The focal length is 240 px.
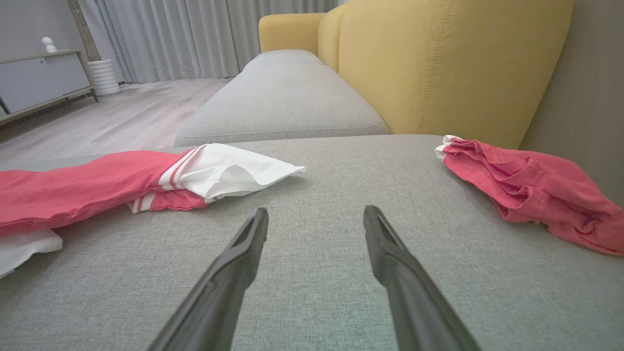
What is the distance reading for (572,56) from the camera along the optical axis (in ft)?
1.53

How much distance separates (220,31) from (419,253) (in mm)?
3836

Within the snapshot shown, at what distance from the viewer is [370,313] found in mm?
164

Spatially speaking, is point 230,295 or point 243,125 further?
point 243,125

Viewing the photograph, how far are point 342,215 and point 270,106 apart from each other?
20.04 inches

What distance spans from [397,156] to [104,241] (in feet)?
1.18

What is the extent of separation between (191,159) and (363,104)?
59.2 centimetres

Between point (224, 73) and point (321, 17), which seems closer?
point (321, 17)

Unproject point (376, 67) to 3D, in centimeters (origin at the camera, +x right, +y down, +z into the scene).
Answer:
(20.4, -41.1, 76.7)

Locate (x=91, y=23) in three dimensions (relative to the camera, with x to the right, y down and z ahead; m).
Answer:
(-2.604, -2.026, 2.661)

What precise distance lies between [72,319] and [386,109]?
0.73 meters

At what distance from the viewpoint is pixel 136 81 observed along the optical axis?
3.30 meters

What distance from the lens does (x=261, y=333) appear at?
0.507ft

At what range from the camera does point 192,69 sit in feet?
10.89

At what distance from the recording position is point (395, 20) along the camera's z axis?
0.61 meters

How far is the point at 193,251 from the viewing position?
0.20 meters

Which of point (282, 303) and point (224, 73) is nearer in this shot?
point (282, 303)

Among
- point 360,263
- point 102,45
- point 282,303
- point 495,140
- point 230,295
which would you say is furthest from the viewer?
point 102,45

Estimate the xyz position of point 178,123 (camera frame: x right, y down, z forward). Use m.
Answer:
(-0.973, -0.515, 1.720)

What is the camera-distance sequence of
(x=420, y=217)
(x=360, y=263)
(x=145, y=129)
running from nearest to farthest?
(x=360, y=263) → (x=420, y=217) → (x=145, y=129)

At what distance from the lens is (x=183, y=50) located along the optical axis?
3.18 metres

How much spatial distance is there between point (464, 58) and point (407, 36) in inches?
5.82

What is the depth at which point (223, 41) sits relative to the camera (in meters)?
3.14
